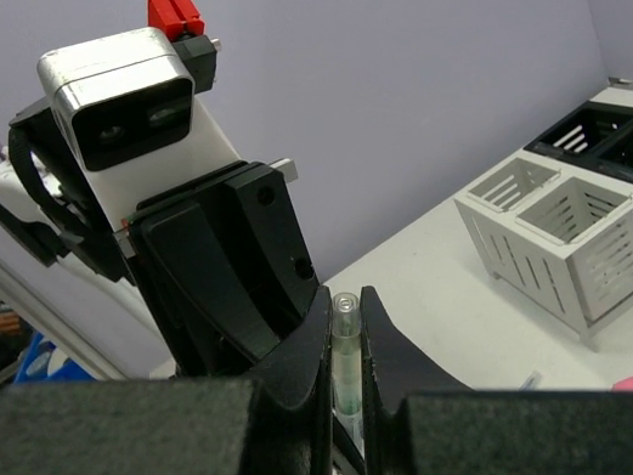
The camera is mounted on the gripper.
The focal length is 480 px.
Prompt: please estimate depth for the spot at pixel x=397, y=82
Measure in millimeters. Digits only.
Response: 767

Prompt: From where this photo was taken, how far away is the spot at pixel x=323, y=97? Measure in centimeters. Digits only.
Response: 74.9

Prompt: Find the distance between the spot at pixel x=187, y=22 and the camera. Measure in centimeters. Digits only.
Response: 17.8

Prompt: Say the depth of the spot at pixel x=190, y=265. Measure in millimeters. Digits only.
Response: 174

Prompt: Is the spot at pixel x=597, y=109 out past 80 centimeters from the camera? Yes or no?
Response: No.

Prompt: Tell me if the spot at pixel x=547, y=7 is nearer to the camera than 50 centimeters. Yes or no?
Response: No.

